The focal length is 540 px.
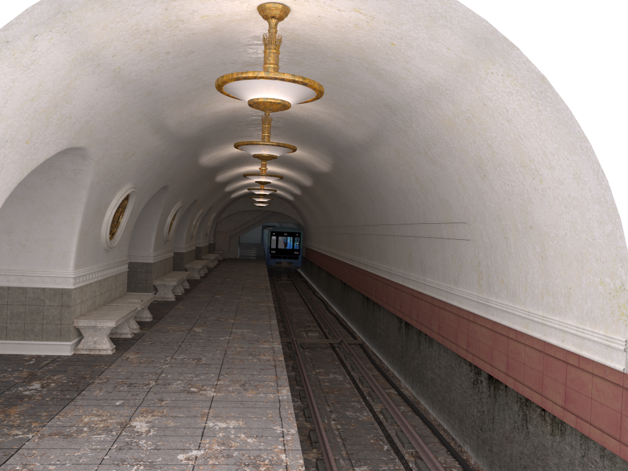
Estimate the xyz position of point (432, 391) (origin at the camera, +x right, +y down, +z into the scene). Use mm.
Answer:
(1990, 2631, 9167)

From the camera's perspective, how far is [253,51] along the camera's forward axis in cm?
625

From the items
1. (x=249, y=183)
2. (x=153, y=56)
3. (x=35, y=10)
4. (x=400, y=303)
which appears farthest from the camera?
(x=249, y=183)

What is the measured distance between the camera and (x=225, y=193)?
24.3 meters

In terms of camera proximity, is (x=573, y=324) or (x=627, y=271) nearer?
(x=627, y=271)

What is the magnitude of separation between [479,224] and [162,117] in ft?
15.4

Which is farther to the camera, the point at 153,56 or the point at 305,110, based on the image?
the point at 305,110

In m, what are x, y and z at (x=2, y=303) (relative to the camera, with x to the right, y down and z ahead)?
(-4.49, 0.99, 7.84)

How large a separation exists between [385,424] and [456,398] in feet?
4.13

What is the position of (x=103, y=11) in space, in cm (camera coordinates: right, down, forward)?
(-166, -177, 430)

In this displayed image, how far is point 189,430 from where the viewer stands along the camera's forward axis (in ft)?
17.2

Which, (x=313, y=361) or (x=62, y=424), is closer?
(x=62, y=424)

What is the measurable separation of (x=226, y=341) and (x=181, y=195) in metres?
6.74

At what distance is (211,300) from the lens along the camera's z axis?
1451 centimetres

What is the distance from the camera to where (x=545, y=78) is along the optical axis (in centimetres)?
409

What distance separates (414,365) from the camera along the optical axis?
10.2 metres

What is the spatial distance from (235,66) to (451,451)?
19.2ft

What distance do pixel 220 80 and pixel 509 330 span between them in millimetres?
4203

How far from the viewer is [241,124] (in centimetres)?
1045

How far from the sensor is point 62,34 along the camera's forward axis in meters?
4.27

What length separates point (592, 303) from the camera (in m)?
4.69

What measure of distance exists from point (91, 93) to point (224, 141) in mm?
6384

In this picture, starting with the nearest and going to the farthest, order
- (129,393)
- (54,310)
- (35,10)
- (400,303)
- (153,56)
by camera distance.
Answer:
(35,10) < (153,56) < (129,393) < (54,310) < (400,303)
